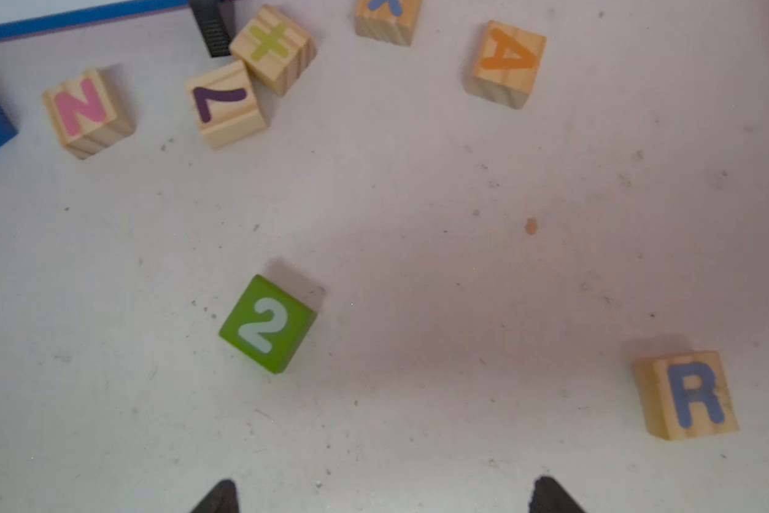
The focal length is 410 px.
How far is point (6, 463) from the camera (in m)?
0.183
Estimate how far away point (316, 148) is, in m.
0.211
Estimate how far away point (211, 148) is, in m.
0.211
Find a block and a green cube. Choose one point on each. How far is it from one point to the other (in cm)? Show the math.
Block: pixel (685, 396), depth ~ 17.3 cm
Green cube: pixel (268, 322), depth ~ 17.8 cm
Offset across the image ~ 17.9 cm
Depth offset = 17.8 - 17.3 = 0.5 cm
Straight-line distance = sqrt(offset across the image**2 + depth offset**2) = sqrt(17.9**2 + 0.5**2) = 17.9 cm
